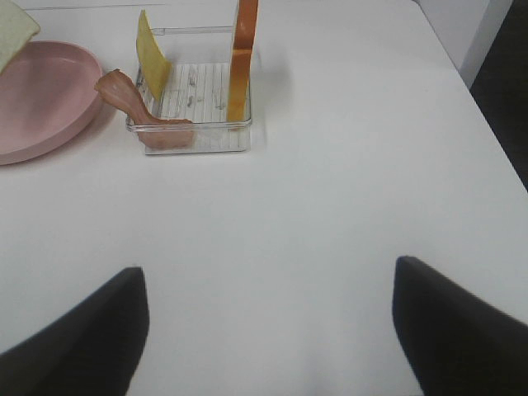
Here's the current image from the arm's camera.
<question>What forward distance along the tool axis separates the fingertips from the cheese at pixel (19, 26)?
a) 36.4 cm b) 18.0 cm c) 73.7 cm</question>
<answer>a</answer>
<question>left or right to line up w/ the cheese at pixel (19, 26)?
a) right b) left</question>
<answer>b</answer>
